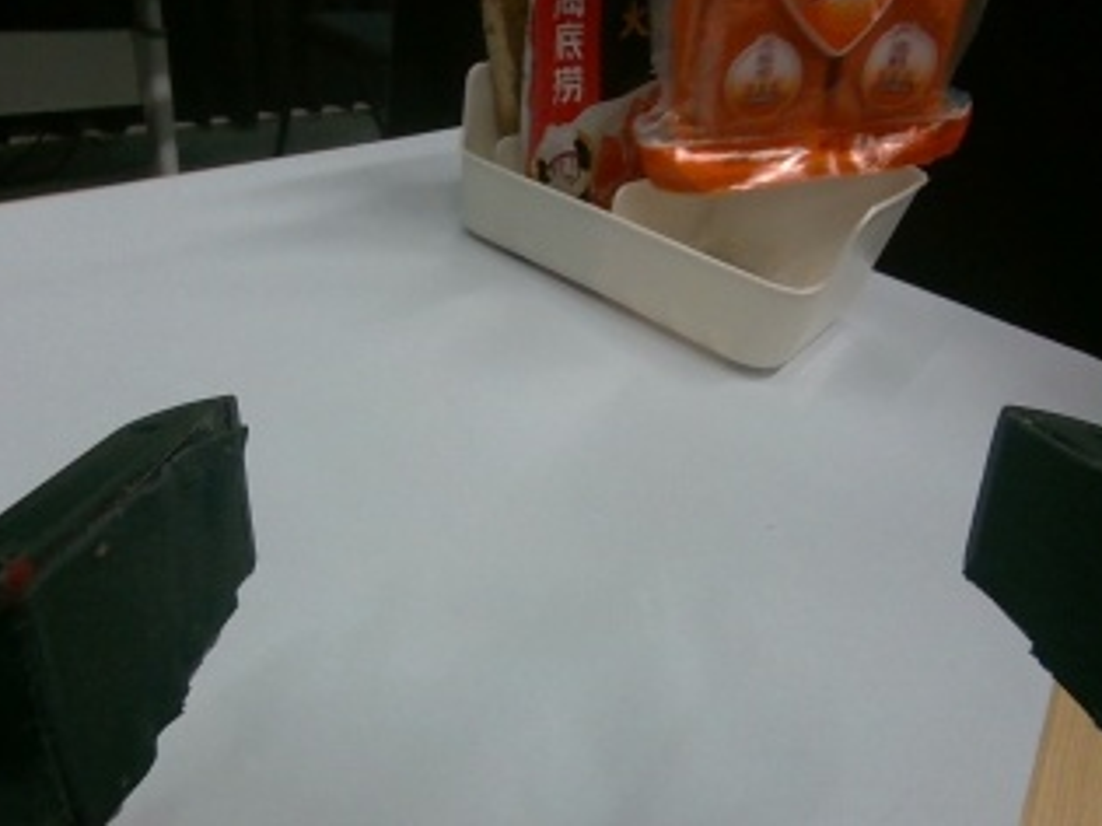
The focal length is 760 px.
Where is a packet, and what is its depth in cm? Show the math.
Pixel: (802, 68)
Opposite edges: (662, 89), (953, 89)
Size in pixels = 953 - 662 = 291 px
True size ≈ 14.0 cm
Depth = focal length × true size / size in pixels = 760 × 14.0 / 291 = 36.6 cm
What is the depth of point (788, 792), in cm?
20.6
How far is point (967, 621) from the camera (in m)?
0.270
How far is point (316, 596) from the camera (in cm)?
23.0
